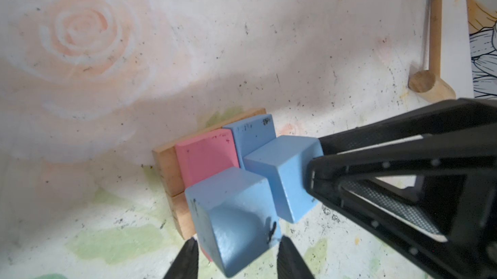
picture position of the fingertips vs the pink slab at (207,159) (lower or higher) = Lower.
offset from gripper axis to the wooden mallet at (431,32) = Right: 26.1 cm; up: 5.1 cm.
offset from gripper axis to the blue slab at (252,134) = Right: 0.9 cm; up: 2.3 cm.
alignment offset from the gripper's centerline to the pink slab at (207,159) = Left: 1.5 cm; up: 1.9 cm.
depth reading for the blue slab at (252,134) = 13.2 cm.
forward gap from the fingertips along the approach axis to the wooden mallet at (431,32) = 25.9 cm.
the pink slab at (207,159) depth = 11.7 cm.
